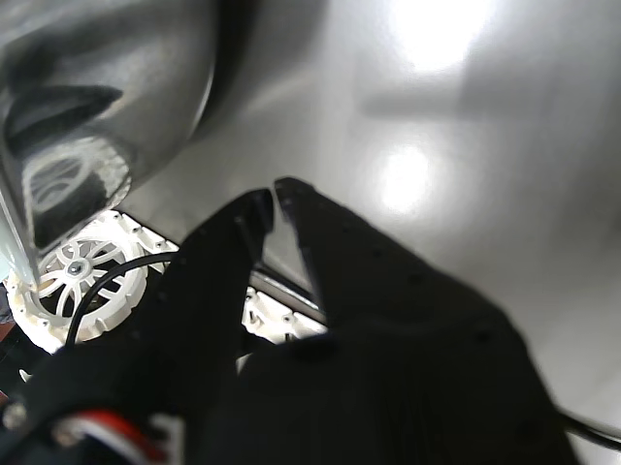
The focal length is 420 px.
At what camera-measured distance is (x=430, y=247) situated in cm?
14.6

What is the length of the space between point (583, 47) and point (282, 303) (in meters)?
0.19

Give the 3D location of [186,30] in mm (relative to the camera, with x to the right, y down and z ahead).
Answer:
(-36, -65, 116)

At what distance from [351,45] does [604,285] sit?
115 millimetres

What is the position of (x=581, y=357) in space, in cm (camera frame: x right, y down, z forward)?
(11.2, 4.9, 12.7)

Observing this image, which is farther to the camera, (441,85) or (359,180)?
(359,180)

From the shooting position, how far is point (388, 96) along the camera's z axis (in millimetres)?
121

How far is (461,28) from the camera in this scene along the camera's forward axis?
0.09m

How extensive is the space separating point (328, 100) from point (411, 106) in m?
0.03

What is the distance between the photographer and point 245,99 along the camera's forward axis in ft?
0.51

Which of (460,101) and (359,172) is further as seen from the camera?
(359,172)

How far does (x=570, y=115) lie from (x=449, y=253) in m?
0.07

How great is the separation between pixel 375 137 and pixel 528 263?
0.221 ft

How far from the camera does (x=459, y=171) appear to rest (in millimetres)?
122

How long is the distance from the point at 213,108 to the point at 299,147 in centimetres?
4.5

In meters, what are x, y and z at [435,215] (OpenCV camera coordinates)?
(0.046, -0.007, 0.137)

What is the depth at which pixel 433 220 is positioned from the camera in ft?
0.45

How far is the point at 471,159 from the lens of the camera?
11.7cm

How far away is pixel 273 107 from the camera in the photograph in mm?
151

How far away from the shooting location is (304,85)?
137mm

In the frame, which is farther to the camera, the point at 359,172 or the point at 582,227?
the point at 359,172
